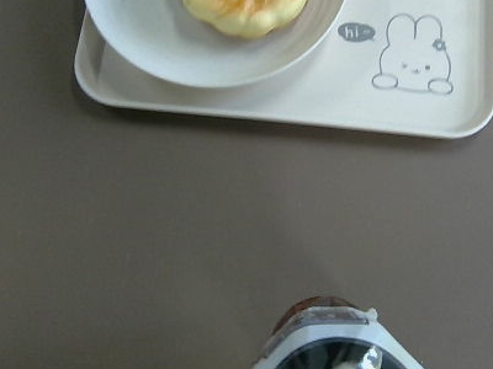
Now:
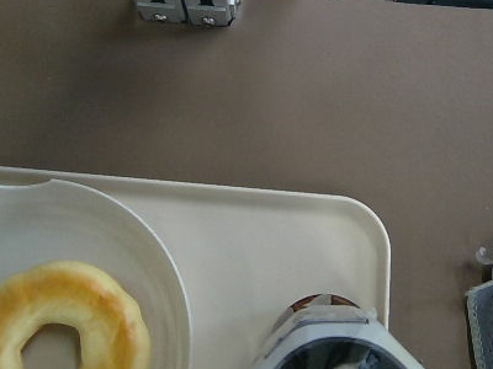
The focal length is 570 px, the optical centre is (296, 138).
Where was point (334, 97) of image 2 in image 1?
out of view
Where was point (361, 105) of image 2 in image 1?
out of view
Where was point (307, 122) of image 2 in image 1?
out of view
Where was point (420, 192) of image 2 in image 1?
out of view
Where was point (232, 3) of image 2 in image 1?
out of view
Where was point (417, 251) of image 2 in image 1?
out of view
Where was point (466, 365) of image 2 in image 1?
out of view
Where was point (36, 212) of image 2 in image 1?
out of view
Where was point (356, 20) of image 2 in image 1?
out of view
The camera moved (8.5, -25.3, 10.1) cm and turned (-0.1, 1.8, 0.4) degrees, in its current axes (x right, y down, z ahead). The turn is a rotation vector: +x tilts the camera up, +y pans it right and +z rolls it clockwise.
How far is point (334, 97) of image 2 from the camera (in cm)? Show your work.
In image 1: out of view, so can't triangulate
Depth by eye ≈ 39.7 cm
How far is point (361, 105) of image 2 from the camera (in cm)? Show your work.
In image 1: out of view, so can't triangulate
Depth by eye ≈ 39.7 cm
